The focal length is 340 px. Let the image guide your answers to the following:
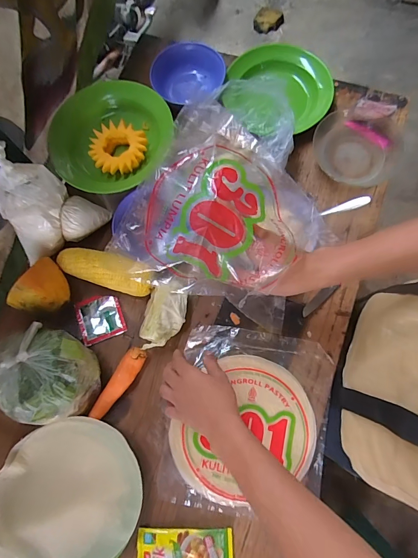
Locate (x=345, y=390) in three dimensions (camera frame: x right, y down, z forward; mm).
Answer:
(209, 171, 516)

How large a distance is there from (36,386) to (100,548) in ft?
0.85

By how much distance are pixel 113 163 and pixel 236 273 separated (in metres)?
0.33

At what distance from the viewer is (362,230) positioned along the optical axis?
63.5 centimetres

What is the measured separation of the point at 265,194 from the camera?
41.6cm

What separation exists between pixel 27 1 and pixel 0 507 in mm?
1019

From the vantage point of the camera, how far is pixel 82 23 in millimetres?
949

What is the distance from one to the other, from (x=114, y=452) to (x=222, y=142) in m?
0.48

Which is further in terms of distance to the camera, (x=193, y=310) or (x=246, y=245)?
(x=193, y=310)

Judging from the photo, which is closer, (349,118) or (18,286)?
(18,286)

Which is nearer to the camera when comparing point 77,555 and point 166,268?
point 166,268

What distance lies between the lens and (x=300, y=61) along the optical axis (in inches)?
28.19

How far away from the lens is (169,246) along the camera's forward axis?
0.42 m

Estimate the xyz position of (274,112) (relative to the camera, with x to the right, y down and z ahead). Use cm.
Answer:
(12.6, -31.8, 64.6)

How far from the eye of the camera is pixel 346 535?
320 millimetres

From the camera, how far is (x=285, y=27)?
220.0cm

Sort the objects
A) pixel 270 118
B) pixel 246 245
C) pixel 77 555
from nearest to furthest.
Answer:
pixel 246 245 → pixel 77 555 → pixel 270 118

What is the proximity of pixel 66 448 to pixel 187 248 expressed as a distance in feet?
1.25

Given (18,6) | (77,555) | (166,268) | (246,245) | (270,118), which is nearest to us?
(246,245)

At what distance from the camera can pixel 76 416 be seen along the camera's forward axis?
545mm

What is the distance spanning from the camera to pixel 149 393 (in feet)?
1.93

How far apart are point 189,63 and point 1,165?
0.48m

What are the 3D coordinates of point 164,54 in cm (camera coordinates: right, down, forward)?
(-9.8, -49.5, 74.5)
